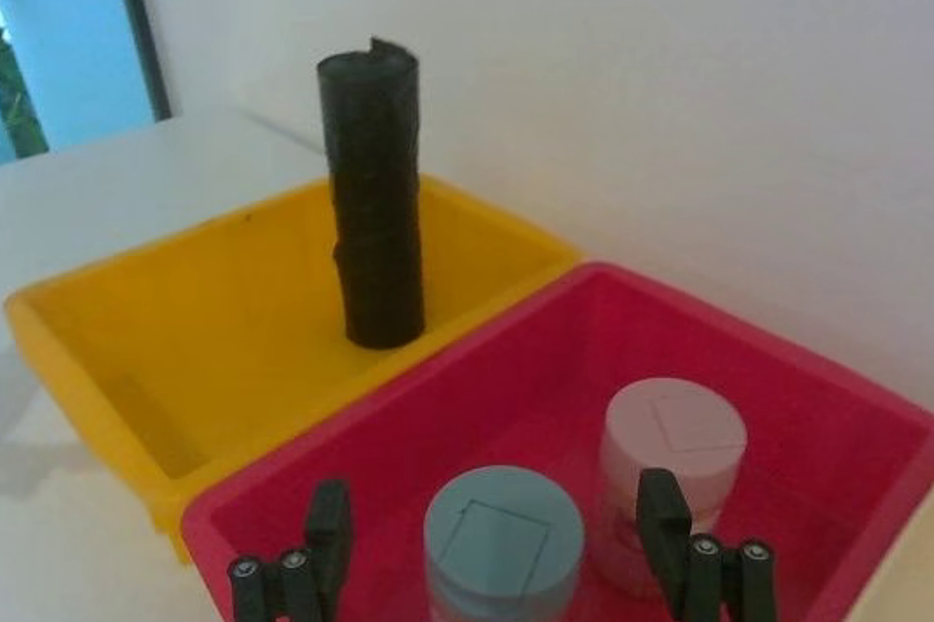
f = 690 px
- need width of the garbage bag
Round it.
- 4 cm
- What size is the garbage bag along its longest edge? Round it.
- 16 cm
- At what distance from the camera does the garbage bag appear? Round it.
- 33 cm
